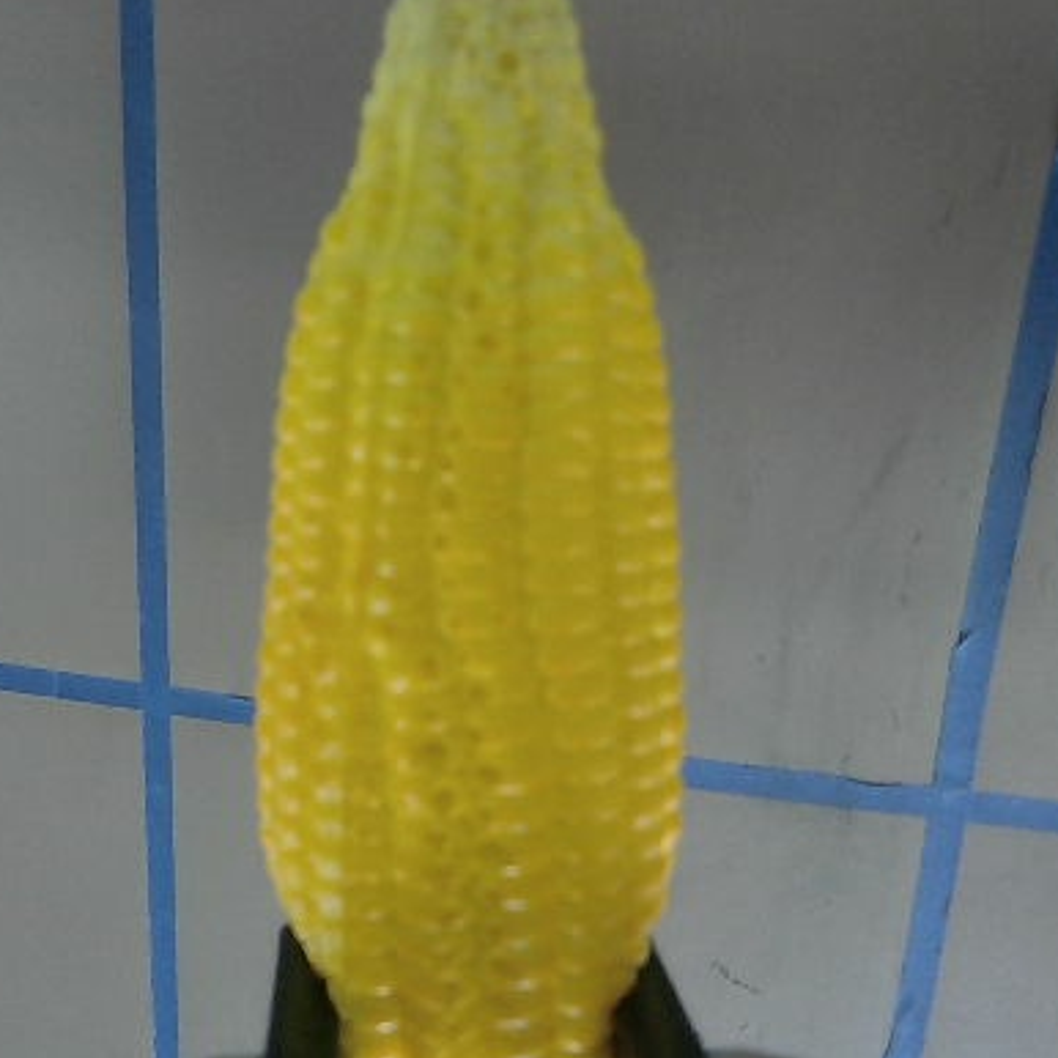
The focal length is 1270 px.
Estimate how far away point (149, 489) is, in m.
0.384
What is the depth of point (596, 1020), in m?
0.132
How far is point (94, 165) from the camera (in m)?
0.357
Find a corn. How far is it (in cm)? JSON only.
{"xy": [472, 623], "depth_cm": 12.6}
